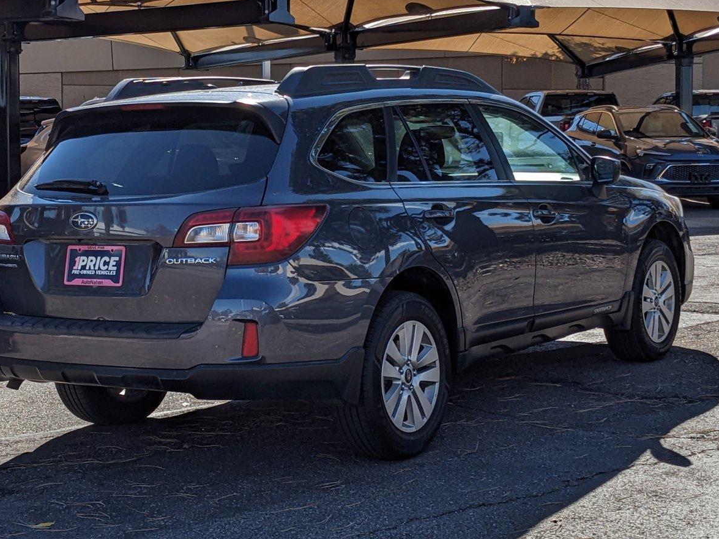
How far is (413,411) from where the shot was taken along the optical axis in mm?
5897

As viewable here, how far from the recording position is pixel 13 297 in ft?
18.9

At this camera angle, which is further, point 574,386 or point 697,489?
point 574,386

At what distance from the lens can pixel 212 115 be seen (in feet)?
18.6

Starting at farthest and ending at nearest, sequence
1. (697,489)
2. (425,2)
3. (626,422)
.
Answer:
(425,2)
(626,422)
(697,489)

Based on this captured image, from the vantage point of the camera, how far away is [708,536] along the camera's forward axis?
4.77 meters

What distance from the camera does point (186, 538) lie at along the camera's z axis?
482 centimetres

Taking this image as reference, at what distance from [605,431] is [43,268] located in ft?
9.04

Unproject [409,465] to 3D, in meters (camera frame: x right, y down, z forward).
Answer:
(0.22, 0.87, 5.80)

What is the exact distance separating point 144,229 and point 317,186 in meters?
0.76

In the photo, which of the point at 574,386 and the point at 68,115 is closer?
the point at 68,115

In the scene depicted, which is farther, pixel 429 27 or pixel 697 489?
pixel 429 27

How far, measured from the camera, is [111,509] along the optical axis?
17.1ft

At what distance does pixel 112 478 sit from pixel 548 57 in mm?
26734

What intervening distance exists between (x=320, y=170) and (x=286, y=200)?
1.01 ft

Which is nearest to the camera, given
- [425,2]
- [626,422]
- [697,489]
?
[697,489]

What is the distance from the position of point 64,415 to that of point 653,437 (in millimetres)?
3049

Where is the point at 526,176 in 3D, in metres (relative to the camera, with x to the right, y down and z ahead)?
(0.90, -0.50, 7.03)

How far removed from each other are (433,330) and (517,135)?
1614mm

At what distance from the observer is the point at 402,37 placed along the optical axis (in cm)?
2575

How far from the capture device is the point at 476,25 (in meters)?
23.2

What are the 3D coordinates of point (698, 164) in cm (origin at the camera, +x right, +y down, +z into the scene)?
(535, -166, 2073)

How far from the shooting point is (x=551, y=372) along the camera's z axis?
785 centimetres
